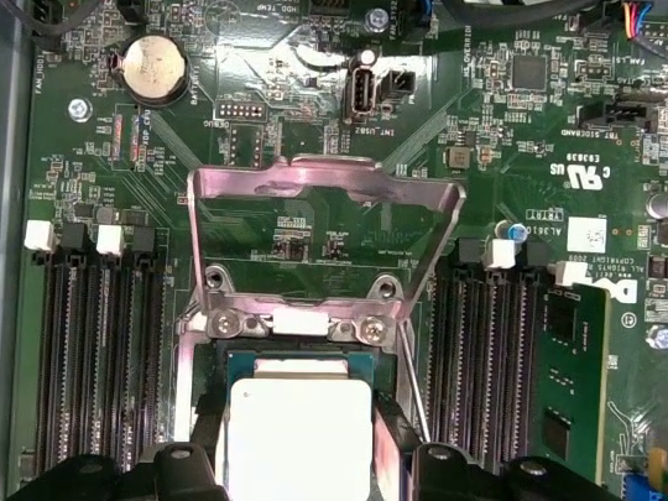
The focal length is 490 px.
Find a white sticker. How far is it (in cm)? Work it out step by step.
Location: (585, 229)
Opposite edges: (568, 234), (605, 236)
Size in pixels = sqrt((605 - 568)^2 + (236 - 234)^2) = 37 px
Actual size ≈ 1.3 cm
Depth = focal length * actual size / size in pixels = 490 * 1.3 / 37 = 17.2 cm
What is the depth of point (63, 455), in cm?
15.5
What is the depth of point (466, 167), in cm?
15.9
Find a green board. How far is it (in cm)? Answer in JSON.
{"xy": [497, 95], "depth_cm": 16.2}
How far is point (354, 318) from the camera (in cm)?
15.4
